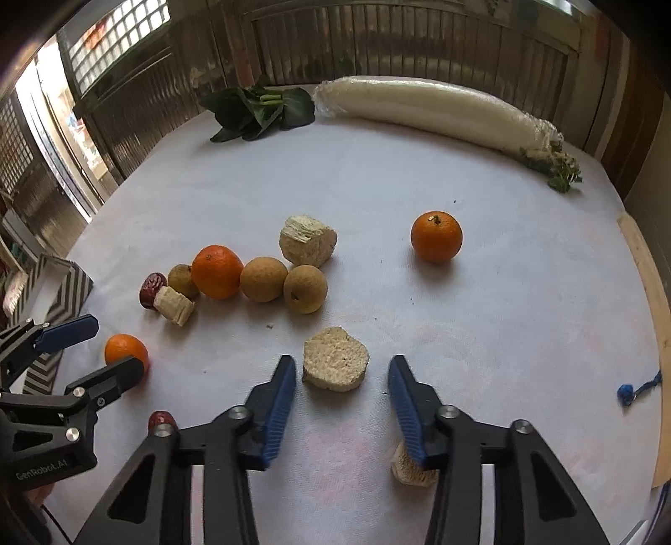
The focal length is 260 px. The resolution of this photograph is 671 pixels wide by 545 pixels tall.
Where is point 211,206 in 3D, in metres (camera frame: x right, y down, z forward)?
(-0.117, -0.085, 0.210)

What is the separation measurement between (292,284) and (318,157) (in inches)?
6.59

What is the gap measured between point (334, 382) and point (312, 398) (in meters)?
0.02

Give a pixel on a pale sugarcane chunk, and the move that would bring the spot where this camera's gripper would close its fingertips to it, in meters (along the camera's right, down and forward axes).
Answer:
[336,359], offset (-0.002, -0.008, -0.015)

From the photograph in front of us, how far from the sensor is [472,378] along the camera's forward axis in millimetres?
119

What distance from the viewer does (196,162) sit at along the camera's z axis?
273mm

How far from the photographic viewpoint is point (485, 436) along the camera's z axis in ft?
0.22

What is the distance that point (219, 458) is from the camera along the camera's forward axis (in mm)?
56

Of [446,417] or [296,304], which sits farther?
[296,304]

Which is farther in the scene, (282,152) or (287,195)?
(282,152)

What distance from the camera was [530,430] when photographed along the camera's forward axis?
0.06 meters

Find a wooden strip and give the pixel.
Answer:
(650, 302)

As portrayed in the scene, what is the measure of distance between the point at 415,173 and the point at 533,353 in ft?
0.58

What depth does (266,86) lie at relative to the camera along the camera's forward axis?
0.41 metres

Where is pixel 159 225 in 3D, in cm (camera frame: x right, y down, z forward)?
(-18.0, -7.3, 20.9)

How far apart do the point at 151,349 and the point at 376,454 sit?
0.15 metres

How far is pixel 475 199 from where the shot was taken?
0.19 meters

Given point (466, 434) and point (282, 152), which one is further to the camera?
point (282, 152)

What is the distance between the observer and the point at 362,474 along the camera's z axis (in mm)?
101
